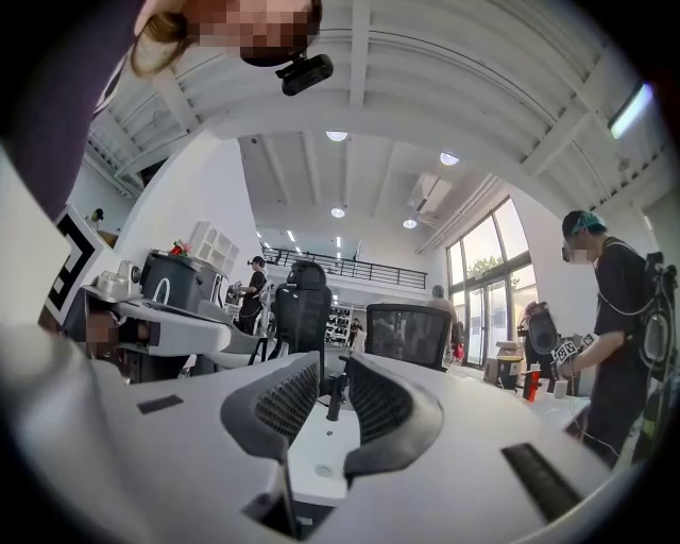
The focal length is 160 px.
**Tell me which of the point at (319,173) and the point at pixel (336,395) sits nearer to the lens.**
The point at pixel (336,395).

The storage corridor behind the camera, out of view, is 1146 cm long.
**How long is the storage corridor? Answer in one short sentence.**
The storage corridor is 1146 cm long.

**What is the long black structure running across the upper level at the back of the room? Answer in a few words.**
A metal balcony railing

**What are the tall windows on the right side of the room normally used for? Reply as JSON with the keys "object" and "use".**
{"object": "windows", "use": "letting in daylight"}

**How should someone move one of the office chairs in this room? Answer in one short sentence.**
Roll it slowly by its backrest, keeping clear of people and cables.

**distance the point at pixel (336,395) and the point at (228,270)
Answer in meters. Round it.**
Around 3.1 m.

